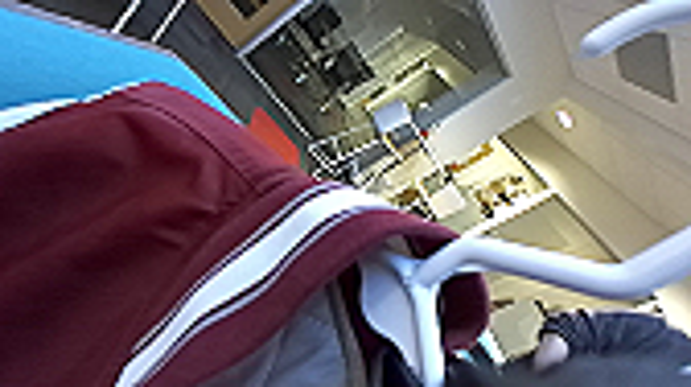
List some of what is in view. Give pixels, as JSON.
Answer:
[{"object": "white hanger", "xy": [536, 273]}, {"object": "maroon fabric", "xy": [154, 236]}]

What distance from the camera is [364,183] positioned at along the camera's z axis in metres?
3.654
